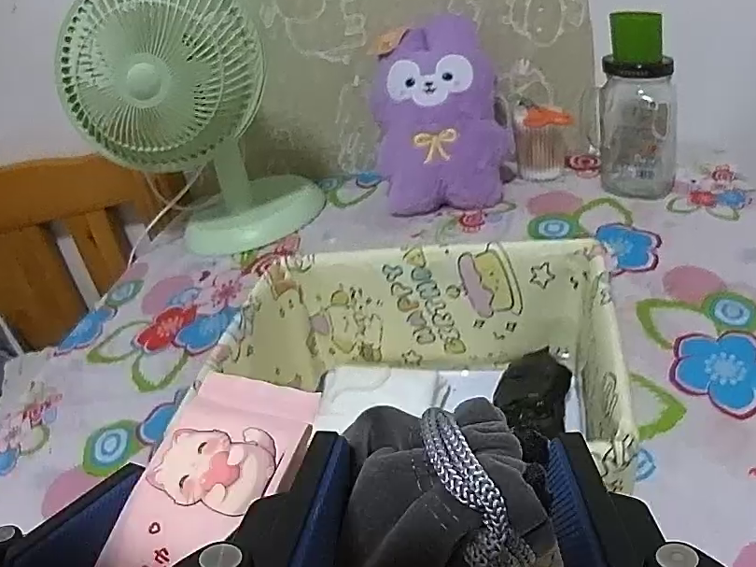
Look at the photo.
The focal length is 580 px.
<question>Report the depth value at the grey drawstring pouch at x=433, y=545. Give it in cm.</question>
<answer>10.2 cm</answer>
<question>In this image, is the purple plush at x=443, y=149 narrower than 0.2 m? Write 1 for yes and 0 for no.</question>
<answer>1</answer>
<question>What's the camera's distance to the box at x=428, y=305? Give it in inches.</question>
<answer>13.3 in</answer>
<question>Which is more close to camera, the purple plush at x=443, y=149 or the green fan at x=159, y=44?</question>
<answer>the green fan</answer>
